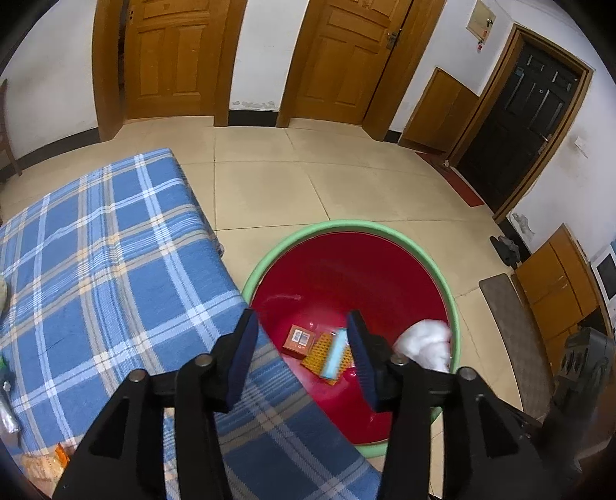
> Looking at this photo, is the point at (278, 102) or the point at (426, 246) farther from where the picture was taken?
The point at (278, 102).
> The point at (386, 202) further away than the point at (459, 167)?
No.
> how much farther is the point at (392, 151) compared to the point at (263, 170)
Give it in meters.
About 0.64 m.
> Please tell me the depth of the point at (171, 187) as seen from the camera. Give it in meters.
About 0.22 m.
